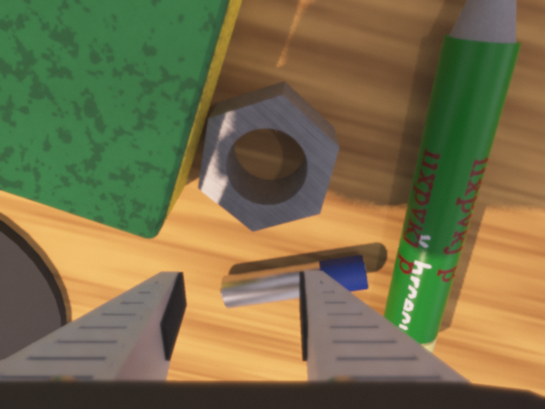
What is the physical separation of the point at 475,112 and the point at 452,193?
0.068 feet

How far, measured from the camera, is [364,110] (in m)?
0.124

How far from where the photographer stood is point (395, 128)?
0.413 feet

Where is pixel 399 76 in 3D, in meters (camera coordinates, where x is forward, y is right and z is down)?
(0.120, 0.033, -0.033)

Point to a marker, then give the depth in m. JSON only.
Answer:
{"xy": [451, 164], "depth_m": 0.112}

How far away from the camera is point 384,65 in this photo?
119mm

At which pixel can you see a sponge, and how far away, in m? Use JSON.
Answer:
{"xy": [107, 102], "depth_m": 0.095}

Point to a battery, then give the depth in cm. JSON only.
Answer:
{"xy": [288, 281], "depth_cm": 13.8}

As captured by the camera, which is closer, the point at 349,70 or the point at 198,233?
the point at 349,70

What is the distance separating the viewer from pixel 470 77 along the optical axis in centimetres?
10.4

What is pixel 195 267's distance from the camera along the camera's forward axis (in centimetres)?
14.9

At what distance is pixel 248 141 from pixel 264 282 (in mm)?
43

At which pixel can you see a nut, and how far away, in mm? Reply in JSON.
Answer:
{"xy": [252, 190], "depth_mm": 125}

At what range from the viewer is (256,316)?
156 millimetres

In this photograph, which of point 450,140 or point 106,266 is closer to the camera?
point 450,140

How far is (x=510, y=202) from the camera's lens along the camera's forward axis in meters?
0.134

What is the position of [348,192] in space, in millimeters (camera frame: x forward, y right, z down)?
(135, 22, -4)

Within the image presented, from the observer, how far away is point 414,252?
126 mm

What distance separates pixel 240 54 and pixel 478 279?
0.099 meters

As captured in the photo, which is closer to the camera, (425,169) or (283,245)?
(425,169)

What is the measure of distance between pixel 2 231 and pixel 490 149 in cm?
14.1
